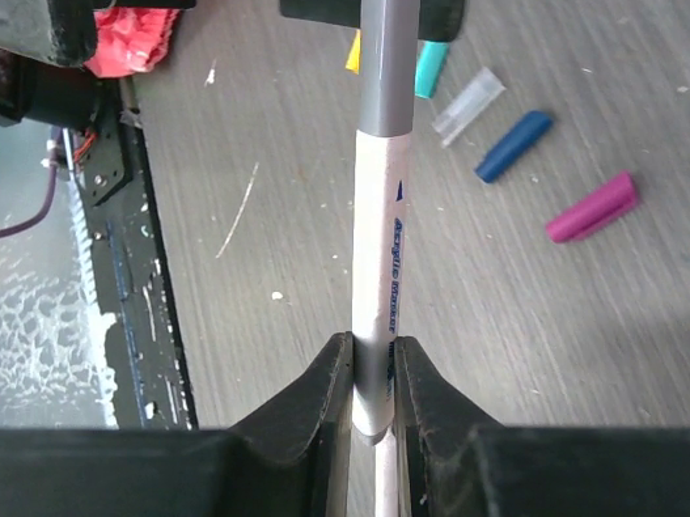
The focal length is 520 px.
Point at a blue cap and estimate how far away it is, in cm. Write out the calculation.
Pixel: (533, 127)
Edges: (480, 178), (545, 113)
Span in pixels = √((545 − 480)² + (178 − 113)²) = 92 px
True span ≈ 4.2 cm
Depth = focal length × true span ÷ span in pixels = 520 × 4.2 ÷ 92 = 23.7 cm
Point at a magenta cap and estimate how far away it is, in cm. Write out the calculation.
Pixel: (614, 199)
Edges: (552, 241), (633, 186)
Span in pixels = √((633 − 552)² + (241 − 186)²) = 98 px
True span ≈ 4.1 cm
Depth = focal length × true span ÷ span in pixels = 520 × 4.1 ÷ 98 = 21.8 cm
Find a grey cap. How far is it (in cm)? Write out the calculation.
Pixel: (390, 9)
Edges: (360, 57), (415, 59)
Span in pixels = √((415 − 360)² + (59 − 57)²) = 55 px
True span ≈ 1.1 cm
Depth = focal length × true span ÷ span in pixels = 520 × 1.1 ÷ 55 = 10.4 cm
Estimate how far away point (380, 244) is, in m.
0.123
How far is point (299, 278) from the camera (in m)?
0.340
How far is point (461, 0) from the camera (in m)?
0.123
